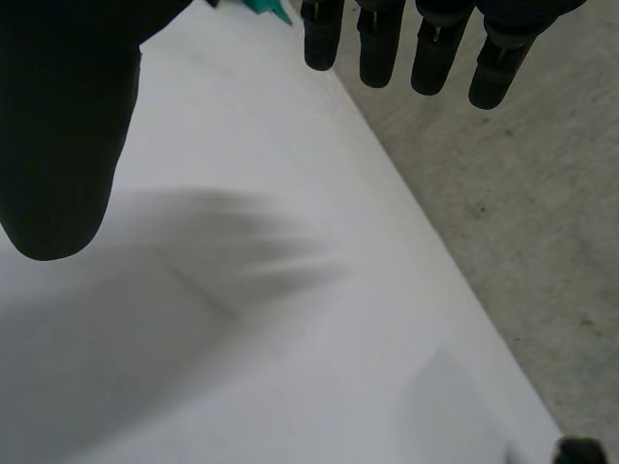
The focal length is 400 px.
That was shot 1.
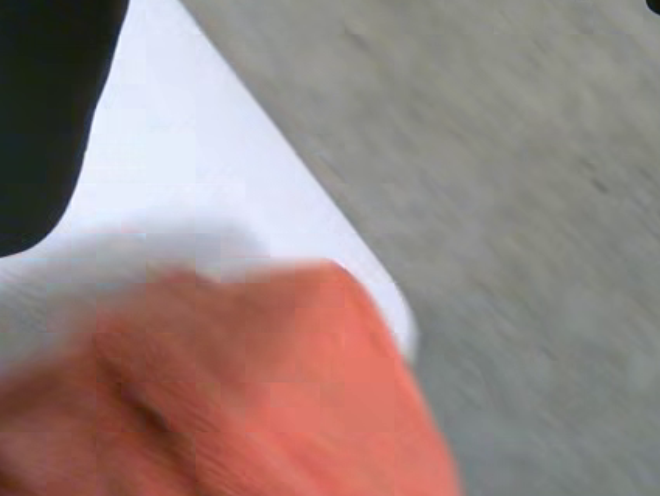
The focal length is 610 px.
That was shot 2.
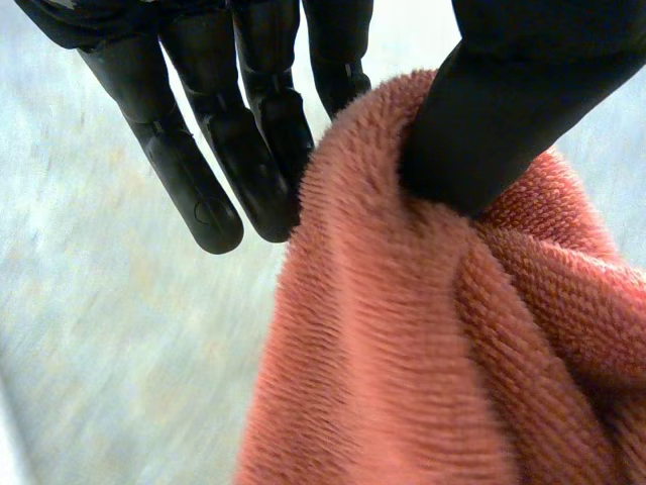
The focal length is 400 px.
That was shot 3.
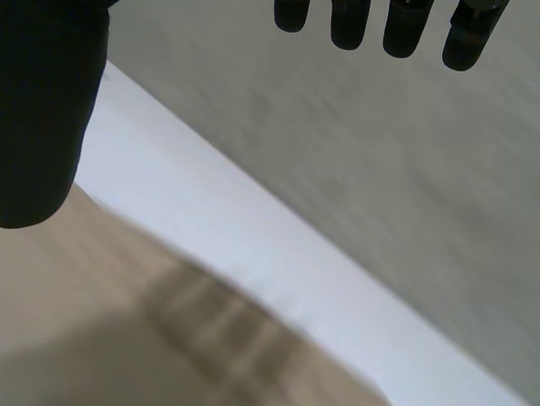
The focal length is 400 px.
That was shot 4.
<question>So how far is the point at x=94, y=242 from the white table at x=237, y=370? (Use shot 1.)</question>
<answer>8.6 centimeters</answer>
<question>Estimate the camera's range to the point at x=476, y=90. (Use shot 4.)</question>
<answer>54.7 centimeters</answer>
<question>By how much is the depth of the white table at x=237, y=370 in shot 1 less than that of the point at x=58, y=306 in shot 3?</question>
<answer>37.0 centimeters</answer>
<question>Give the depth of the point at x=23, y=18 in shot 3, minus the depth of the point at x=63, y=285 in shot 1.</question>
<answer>53.1 centimeters</answer>
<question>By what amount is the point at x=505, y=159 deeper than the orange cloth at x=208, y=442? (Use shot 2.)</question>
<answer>35.8 centimeters</answer>
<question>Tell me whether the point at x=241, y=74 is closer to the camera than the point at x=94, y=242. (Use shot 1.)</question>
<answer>nope</answer>
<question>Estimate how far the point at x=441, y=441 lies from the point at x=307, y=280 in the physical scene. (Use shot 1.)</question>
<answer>15.4 centimeters</answer>
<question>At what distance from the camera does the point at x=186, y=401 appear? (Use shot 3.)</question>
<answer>53.4 centimeters</answer>
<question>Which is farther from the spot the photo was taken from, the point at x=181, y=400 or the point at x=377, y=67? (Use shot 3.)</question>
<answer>the point at x=377, y=67</answer>
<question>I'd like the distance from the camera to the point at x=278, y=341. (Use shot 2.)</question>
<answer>23.6 centimeters</answer>
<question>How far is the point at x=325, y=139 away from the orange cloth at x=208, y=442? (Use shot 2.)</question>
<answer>41.9 centimeters</answer>
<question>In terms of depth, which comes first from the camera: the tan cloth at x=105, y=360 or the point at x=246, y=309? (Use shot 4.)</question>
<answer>the tan cloth at x=105, y=360</answer>
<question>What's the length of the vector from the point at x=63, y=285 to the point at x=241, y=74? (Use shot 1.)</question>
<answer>29.2 centimeters</answer>
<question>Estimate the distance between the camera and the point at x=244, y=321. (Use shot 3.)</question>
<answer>56.8 centimeters</answer>
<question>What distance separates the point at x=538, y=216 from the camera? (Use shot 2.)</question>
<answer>54.5 centimeters</answer>
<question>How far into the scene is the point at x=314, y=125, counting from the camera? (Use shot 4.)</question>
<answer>63.5 centimeters</answer>
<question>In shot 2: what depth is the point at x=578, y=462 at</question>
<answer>61.7 centimeters</answer>
